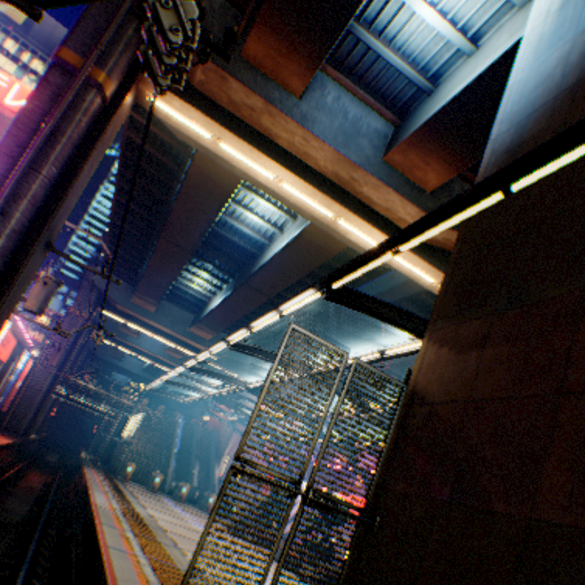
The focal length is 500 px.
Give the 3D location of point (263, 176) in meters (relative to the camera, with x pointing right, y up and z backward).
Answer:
(-1.02, 3.97, -18.43)

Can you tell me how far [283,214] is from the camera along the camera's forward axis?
25366mm

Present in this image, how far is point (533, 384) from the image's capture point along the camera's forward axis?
6.22 metres

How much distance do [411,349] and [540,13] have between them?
7.96m

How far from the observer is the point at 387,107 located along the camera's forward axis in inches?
697

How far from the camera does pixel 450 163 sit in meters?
16.6

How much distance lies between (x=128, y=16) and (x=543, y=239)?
1356 centimetres

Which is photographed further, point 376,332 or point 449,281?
point 376,332

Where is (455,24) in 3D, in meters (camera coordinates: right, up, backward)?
(4.40, 7.07, -14.58)

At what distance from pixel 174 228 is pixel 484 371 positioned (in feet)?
77.7

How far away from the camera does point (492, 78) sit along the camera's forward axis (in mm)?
13602

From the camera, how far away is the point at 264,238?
2855 cm

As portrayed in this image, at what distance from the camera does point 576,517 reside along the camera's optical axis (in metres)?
4.72

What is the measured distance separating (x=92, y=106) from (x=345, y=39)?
25.1 feet

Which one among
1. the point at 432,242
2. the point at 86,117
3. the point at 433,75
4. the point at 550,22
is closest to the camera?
the point at 550,22

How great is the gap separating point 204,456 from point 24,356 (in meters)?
18.9

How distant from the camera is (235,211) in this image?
2755cm

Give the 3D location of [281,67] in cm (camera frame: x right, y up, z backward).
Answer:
(-30, 653, -1602)

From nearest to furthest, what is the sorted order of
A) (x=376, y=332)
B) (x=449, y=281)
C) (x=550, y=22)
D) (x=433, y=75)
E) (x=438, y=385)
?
(x=438, y=385) < (x=449, y=281) < (x=550, y=22) < (x=433, y=75) < (x=376, y=332)

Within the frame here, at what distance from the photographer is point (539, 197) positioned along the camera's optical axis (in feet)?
27.3

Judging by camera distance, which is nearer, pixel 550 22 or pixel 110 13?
pixel 550 22

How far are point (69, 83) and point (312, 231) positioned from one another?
11.5m

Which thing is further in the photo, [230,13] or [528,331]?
[230,13]
